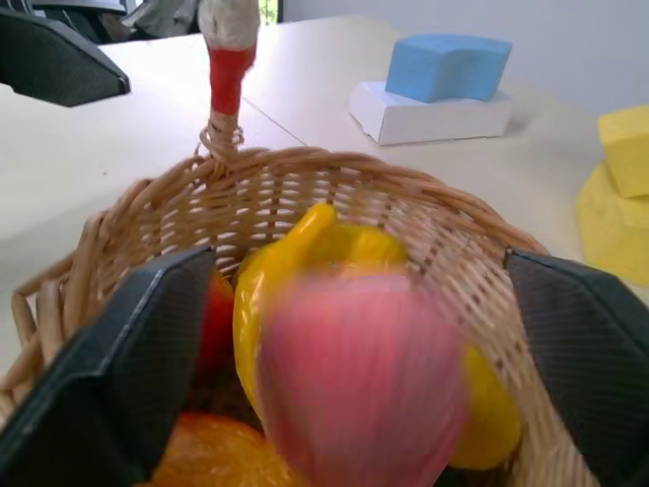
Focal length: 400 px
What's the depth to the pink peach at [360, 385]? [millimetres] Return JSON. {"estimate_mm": 97}
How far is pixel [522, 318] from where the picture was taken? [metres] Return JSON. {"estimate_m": 0.093}
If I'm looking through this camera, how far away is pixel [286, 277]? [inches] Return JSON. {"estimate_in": 6.7}
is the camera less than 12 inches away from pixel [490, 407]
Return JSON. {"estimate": true}
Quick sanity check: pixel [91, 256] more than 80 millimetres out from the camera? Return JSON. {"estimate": true}
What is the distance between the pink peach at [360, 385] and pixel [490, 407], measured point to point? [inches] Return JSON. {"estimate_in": 3.6}
